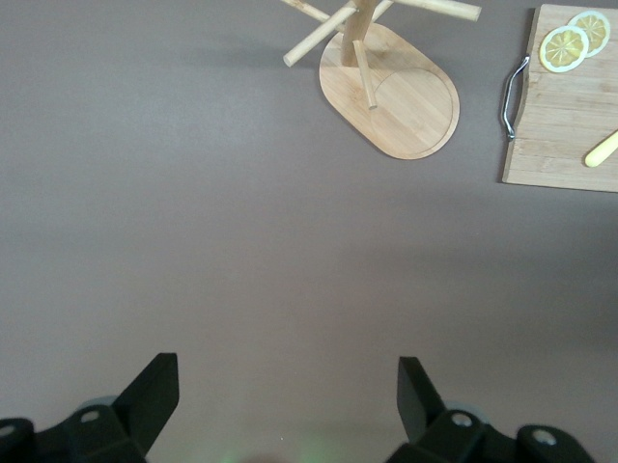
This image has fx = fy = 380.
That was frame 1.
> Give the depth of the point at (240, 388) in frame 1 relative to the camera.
658 mm.
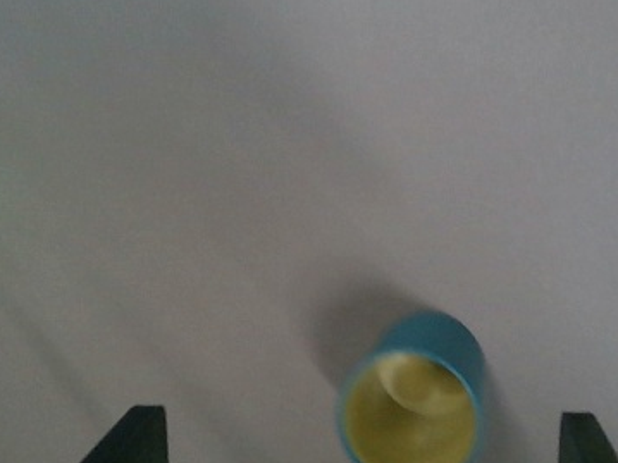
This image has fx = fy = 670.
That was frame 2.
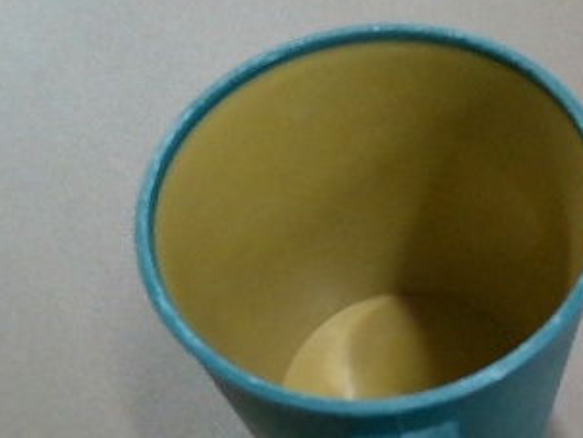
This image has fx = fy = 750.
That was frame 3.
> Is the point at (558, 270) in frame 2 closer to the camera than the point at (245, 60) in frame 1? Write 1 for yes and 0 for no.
1
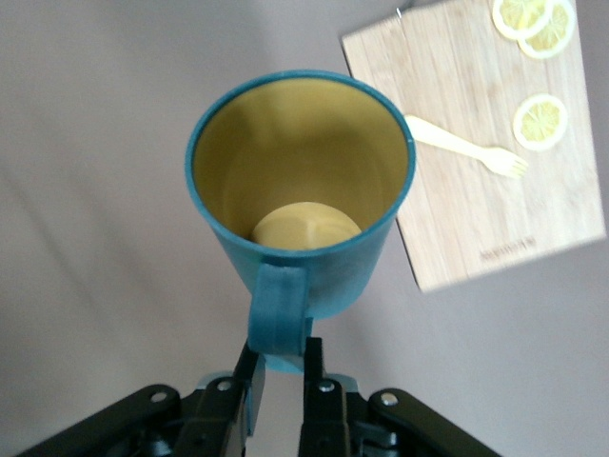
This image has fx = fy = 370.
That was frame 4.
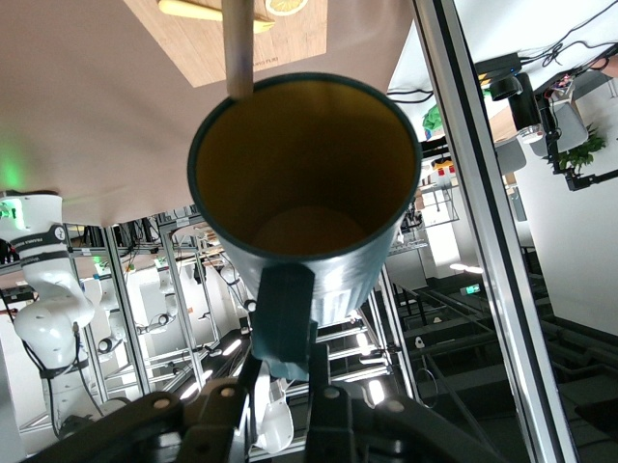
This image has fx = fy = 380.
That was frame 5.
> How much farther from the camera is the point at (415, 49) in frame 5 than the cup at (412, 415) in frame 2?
307 mm.
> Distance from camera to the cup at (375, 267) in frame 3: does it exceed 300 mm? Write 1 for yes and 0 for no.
0
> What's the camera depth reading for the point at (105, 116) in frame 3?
297 mm.
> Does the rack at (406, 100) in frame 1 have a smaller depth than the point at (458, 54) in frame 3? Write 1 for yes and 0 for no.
0
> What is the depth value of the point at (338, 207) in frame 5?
198 mm.
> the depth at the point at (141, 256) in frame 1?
609 mm.
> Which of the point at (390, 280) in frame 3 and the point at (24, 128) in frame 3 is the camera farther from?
The point at (24, 128) in frame 3.
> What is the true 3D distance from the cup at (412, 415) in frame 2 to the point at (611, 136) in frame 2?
230 mm.
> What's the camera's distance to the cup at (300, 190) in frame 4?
209 mm.
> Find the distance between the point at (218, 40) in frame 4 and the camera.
418 mm.
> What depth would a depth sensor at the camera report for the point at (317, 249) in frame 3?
195 mm.
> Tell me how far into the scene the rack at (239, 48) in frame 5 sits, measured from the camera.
120 mm.
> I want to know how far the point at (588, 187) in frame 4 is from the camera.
448 mm.
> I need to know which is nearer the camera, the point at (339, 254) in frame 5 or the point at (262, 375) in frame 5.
The point at (339, 254) in frame 5.
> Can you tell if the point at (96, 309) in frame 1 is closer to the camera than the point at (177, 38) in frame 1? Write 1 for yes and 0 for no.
0
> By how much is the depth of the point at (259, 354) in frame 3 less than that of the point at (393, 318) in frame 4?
331 mm.
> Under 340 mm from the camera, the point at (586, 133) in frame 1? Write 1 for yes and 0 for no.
0
